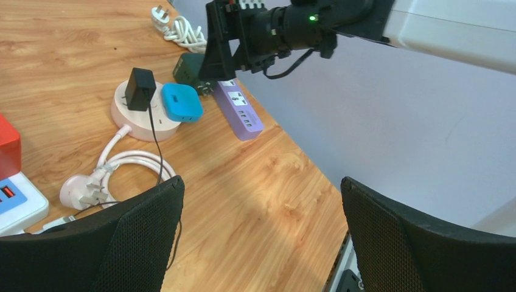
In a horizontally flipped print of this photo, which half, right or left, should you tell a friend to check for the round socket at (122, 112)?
right
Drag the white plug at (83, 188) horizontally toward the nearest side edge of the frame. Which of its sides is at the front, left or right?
left
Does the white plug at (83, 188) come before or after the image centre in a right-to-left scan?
after
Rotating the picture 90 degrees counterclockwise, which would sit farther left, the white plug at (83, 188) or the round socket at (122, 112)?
the round socket
